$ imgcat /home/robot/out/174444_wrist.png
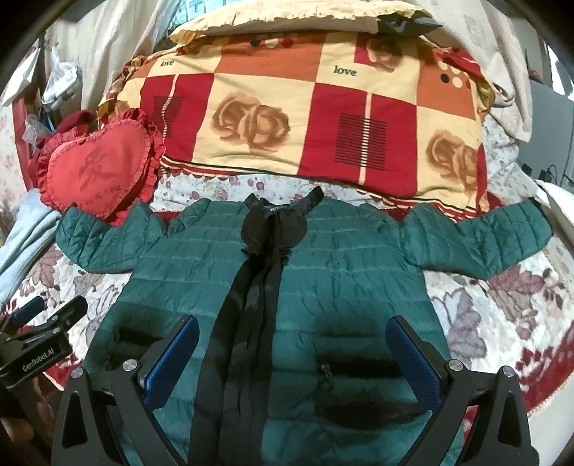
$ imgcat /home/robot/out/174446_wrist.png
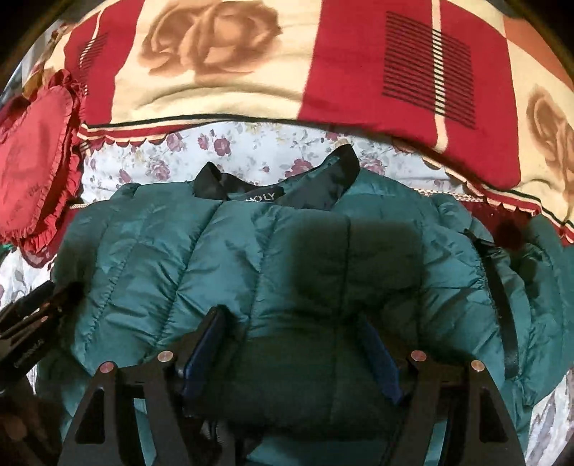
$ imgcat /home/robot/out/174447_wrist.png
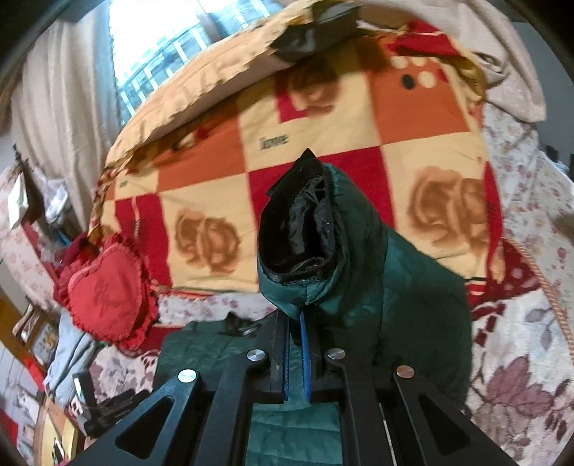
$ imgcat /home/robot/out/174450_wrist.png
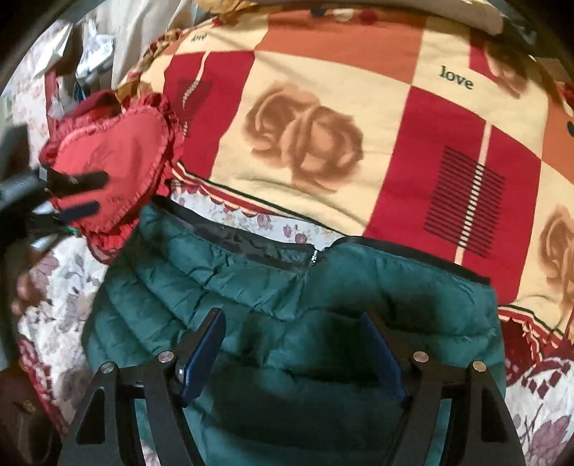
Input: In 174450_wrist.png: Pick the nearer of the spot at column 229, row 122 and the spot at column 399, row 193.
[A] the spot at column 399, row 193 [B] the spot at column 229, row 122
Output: [A] the spot at column 399, row 193
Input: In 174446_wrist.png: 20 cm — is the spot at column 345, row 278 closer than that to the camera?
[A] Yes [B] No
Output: [A] Yes
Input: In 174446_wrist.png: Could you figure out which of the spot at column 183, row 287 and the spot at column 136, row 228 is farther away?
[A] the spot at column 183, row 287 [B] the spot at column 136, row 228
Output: [B] the spot at column 136, row 228
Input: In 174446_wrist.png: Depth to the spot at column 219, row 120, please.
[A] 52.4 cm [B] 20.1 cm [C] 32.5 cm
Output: [B] 20.1 cm
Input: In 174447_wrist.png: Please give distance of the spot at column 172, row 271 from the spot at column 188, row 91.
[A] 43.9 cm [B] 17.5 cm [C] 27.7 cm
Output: [A] 43.9 cm
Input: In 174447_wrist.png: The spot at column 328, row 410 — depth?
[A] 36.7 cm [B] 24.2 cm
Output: [B] 24.2 cm
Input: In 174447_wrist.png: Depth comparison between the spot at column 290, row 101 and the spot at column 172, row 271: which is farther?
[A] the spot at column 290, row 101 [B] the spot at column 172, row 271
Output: [B] the spot at column 172, row 271
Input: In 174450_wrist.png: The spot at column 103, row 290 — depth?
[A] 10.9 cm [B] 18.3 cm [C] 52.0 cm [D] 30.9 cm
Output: [B] 18.3 cm
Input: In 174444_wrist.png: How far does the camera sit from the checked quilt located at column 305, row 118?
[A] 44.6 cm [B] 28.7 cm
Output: [A] 44.6 cm
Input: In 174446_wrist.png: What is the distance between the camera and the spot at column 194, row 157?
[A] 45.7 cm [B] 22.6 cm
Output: [B] 22.6 cm
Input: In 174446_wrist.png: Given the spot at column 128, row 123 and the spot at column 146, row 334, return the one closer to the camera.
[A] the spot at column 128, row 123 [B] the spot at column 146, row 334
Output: [B] the spot at column 146, row 334
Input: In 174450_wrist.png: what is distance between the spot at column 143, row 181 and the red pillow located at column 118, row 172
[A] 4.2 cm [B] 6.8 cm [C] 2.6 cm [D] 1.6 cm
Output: [B] 6.8 cm
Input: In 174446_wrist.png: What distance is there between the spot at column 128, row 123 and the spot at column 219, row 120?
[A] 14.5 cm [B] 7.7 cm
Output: [A] 14.5 cm
